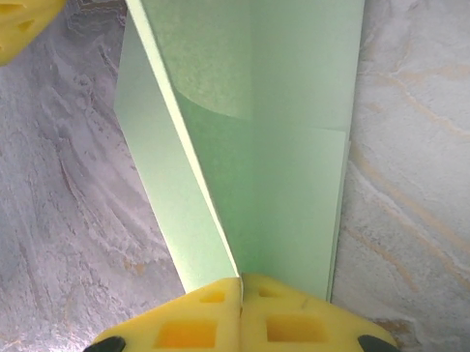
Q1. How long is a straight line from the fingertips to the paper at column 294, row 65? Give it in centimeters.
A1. 5.7

